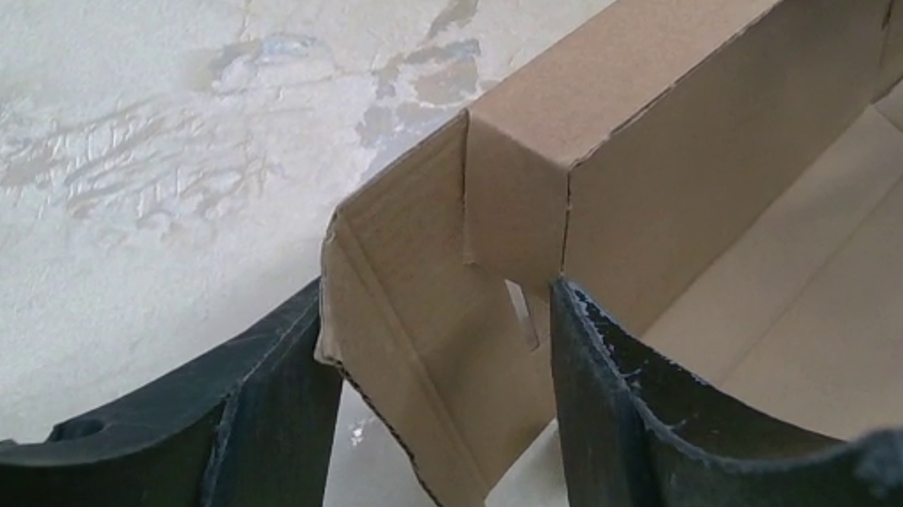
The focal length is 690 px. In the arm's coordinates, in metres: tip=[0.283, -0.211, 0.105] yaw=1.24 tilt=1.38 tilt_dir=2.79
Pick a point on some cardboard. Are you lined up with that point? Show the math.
Cardboard: at (772, 268)
Going straight down, the gripper lands at: (446, 317)
Offset right in the image ~ 0.124 m
Offset up in the image ~ 0.049 m
Image right, in the arm's axes = (cos(yaw), sin(yaw)) = (cos(1.24), sin(1.24)) = (0.325, 0.946)
Image up, in the arm's axes = (-sin(yaw), cos(yaw)) = (-0.946, 0.325)
Move = offset right * image right + offset up * image up = 0.124 * (0.325, 0.946) + 0.049 * (-0.946, 0.325) = (-0.006, 0.133) m
Target = tip + move = (0.283, -0.211) + (-0.006, 0.133) = (0.277, -0.078) m
Length of the move = sqrt((-0.006)**2 + 0.133**2) = 0.133 m
Lined up (within 0.02 m)? 0.133 >= 0.02, so no
